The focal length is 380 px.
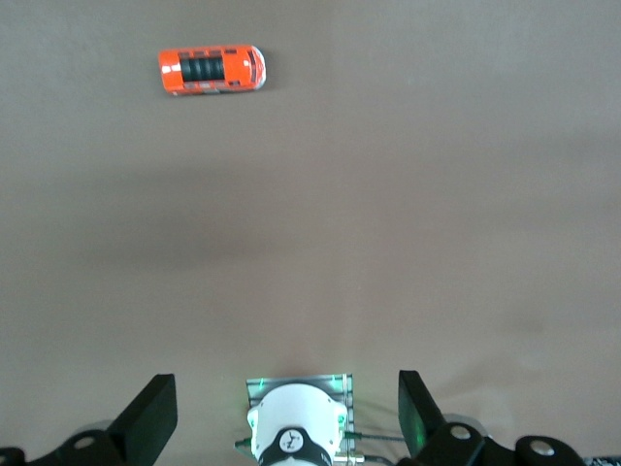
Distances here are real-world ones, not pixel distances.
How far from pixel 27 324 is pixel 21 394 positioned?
166 millimetres

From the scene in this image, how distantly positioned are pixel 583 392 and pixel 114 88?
3.111 feet

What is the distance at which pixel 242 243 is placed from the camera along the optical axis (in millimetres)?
581

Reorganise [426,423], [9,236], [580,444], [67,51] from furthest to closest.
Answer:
[580,444], [9,236], [67,51], [426,423]

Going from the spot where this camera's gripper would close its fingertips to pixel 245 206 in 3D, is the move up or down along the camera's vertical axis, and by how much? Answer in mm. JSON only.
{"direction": "up", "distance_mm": 108}

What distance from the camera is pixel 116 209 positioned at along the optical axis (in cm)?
55.7

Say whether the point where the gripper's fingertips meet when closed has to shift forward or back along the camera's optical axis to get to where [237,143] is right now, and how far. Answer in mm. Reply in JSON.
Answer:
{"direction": "forward", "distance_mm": 358}

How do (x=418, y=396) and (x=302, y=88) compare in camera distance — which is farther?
(x=302, y=88)

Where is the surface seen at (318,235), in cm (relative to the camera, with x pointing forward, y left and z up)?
(57.8, -0.8, 0.3)

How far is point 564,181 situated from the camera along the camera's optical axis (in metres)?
0.55

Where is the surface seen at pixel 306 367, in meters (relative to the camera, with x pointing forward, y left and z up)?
(0.679, 0.013, -0.235)

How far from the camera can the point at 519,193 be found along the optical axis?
0.56m

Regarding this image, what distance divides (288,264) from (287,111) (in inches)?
9.12

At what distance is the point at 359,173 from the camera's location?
1.774 ft

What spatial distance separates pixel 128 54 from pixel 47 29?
99 mm

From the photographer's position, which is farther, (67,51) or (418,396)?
(67,51)

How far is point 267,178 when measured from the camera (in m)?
0.54

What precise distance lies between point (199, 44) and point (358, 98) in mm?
215

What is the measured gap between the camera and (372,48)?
47.8 cm

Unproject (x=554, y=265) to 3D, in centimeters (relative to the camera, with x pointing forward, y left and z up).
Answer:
(60.3, -39.0, -4.6)

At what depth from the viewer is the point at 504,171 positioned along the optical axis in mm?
542

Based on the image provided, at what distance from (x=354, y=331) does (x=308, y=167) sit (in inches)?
11.64

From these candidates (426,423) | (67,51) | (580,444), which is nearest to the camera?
(426,423)

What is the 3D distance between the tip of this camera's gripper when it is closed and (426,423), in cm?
6.8

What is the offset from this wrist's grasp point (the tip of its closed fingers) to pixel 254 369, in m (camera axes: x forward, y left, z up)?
(0.515, 0.096, -0.177)

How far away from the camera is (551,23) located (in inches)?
18.47
